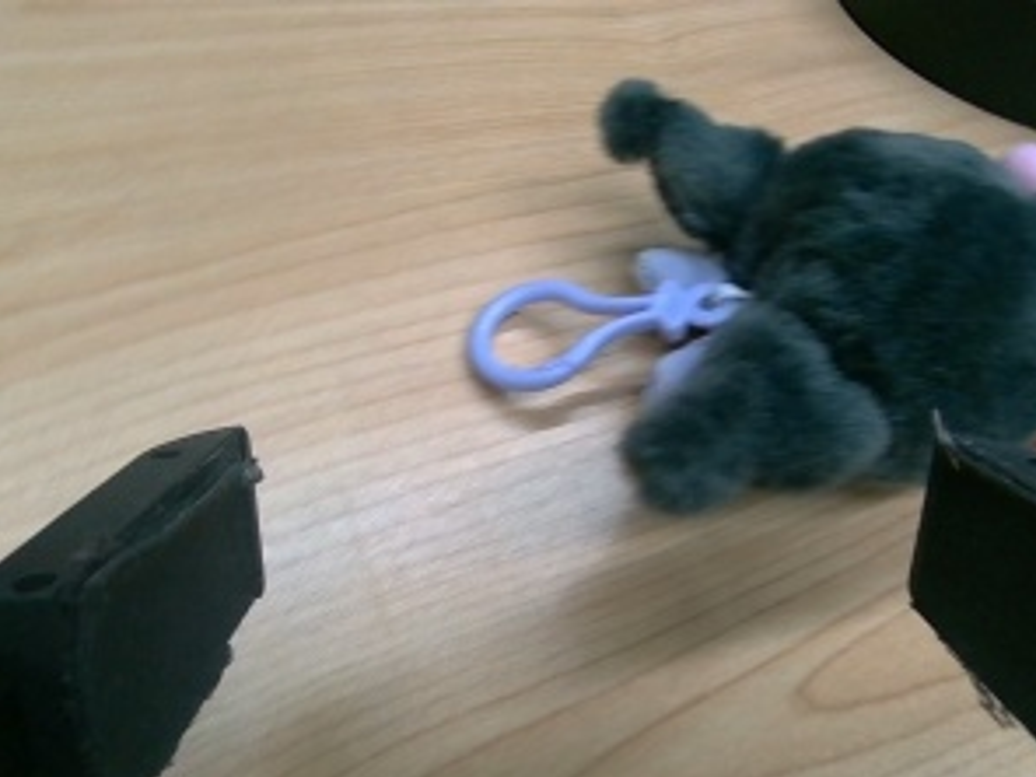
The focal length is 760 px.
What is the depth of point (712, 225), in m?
0.147
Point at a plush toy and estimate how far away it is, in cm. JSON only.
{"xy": [915, 316], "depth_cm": 11.6}
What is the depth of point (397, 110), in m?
0.194
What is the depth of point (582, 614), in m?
0.128
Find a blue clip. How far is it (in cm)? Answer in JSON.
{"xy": [680, 306], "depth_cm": 14.3}
